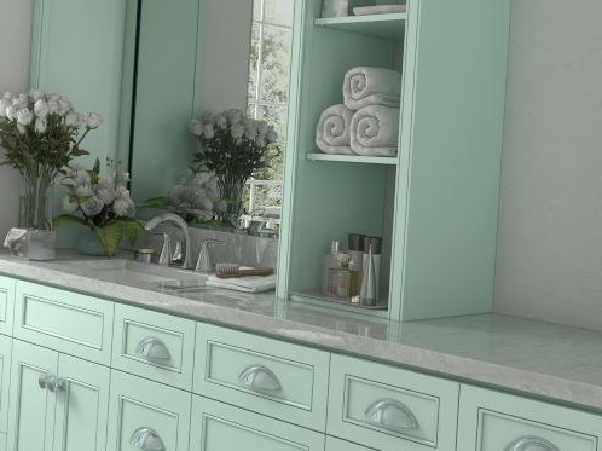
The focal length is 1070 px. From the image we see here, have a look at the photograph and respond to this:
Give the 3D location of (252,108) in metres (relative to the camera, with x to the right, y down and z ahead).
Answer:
(-0.19, -0.45, 4.04)

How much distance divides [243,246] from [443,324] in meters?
1.24

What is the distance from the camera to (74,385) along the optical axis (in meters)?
3.61

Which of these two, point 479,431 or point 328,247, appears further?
point 328,247

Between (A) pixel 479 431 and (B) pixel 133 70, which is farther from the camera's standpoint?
(B) pixel 133 70

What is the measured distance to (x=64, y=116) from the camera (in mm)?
4060

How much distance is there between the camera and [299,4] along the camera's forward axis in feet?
10.7

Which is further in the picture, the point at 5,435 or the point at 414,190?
the point at 5,435

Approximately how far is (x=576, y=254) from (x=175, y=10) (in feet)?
6.73

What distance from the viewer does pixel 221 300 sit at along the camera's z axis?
319 cm

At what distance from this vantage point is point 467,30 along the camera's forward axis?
10.2 ft

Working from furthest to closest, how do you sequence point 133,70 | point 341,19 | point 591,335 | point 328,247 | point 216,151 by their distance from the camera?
point 133,70, point 216,151, point 328,247, point 341,19, point 591,335

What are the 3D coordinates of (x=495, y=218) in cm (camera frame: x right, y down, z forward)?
(59, -2, 328)

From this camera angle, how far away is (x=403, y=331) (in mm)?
2818

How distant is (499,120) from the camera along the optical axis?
3253mm

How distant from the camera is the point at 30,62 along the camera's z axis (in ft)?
14.2

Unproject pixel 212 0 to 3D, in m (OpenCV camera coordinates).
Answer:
(-0.35, -0.89, 4.20)

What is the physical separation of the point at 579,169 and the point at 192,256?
155 cm

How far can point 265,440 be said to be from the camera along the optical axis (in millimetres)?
2970

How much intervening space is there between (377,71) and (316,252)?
23.8 inches

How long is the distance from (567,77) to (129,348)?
1.57 metres

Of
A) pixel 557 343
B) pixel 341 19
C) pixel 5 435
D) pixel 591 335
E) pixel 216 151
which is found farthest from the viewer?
pixel 216 151

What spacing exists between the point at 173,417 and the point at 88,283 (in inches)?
22.6
